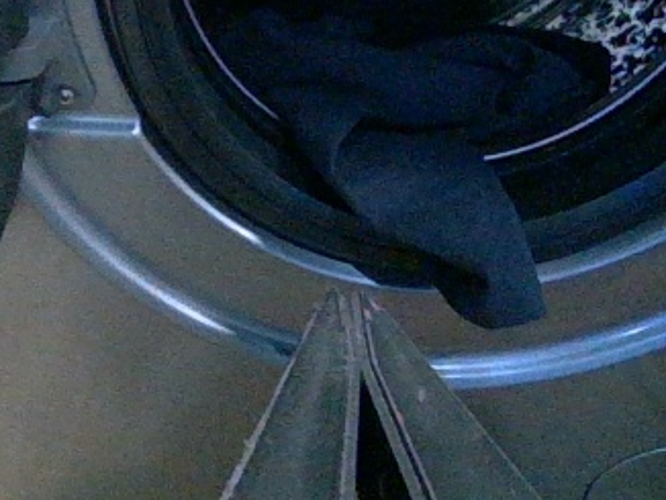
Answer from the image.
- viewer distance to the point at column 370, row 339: 8.9 cm.
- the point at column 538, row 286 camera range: 43.6 cm.
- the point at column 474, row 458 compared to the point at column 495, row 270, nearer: The point at column 474, row 458.
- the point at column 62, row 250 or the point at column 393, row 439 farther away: The point at column 62, row 250.
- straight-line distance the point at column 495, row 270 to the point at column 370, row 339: 34.6 cm.
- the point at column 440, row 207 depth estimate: 44.8 cm.
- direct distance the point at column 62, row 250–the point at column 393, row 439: 41.4 cm.
